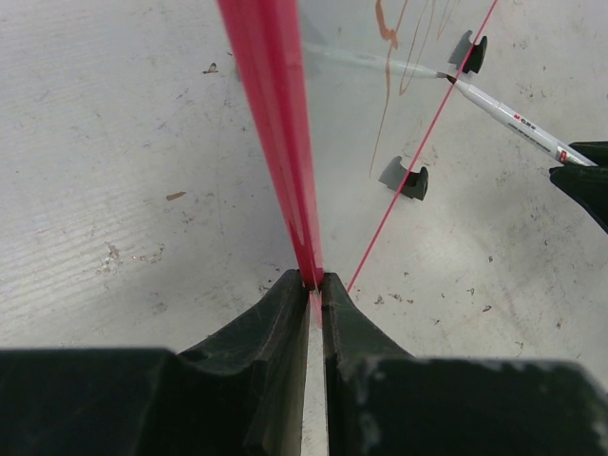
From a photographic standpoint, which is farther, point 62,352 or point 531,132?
point 531,132

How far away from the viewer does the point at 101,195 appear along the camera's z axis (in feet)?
0.84

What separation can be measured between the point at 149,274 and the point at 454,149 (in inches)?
10.64

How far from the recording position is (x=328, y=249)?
30.5 cm

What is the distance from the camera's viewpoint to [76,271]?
246mm

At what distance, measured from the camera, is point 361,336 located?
8.6 cm

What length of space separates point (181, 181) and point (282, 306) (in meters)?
0.19

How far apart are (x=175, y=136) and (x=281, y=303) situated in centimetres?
20.1

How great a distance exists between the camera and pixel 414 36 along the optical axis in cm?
35.8

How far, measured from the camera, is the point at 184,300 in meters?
0.27

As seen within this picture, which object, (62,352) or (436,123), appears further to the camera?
(436,123)

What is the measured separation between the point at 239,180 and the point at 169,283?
3.25 inches

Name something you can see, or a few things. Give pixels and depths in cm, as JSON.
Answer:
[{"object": "marker", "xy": [505, 115], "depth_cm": 24.4}]

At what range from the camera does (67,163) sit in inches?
9.83

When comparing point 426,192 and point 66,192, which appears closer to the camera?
point 66,192

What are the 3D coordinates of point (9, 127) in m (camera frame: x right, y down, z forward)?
(-0.166, -0.057, 0.241)

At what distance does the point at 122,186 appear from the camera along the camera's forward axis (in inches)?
10.20

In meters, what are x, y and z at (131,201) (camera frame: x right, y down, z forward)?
(-0.106, -0.016, 0.260)
